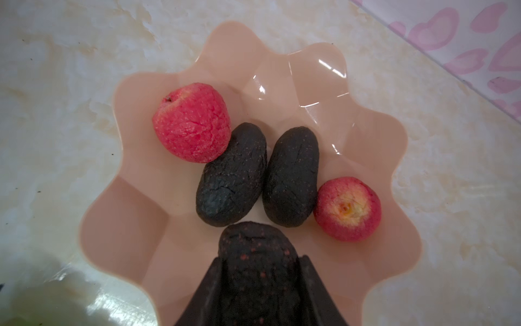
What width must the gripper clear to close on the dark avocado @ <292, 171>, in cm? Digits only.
4.5
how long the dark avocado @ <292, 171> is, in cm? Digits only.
8.4
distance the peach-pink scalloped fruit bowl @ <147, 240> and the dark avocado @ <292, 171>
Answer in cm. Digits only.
12.1
